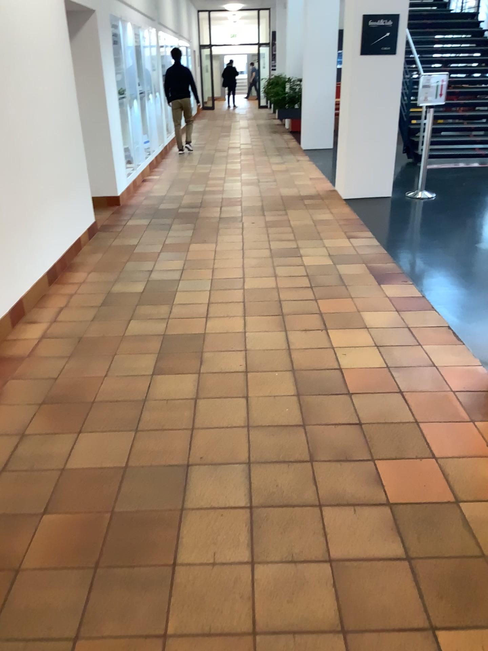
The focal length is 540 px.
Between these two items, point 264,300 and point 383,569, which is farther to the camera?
point 264,300

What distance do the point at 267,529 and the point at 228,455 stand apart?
438 millimetres

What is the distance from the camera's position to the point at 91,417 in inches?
99.5

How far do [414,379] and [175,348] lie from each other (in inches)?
52.4

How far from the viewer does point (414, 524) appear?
1.88 m

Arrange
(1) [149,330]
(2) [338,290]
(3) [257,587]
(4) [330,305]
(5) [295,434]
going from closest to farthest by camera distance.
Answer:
(3) [257,587] → (5) [295,434] → (1) [149,330] → (4) [330,305] → (2) [338,290]

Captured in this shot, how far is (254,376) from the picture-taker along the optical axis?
2836 millimetres

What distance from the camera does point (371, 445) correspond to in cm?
229

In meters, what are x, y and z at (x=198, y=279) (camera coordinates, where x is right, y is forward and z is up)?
(-0.35, 4.18, 0.30)

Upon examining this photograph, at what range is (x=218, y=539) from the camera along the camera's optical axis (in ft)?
6.02

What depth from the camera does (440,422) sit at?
242 centimetres

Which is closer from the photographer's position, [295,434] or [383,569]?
[383,569]

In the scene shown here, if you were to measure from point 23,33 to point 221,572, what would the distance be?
3.66 m

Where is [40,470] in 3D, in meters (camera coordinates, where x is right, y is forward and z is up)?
(-0.82, 2.20, -0.62)

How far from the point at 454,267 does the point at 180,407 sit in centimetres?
269

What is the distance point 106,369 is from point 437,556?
1880 millimetres

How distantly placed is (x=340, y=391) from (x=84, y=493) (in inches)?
50.9

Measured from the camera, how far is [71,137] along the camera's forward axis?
4.88 metres

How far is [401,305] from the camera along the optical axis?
366cm

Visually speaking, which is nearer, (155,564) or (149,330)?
(155,564)

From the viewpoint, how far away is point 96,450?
7.56 ft

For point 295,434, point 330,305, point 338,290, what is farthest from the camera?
point 338,290

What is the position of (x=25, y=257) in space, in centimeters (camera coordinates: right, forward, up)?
(-148, 368, 42)
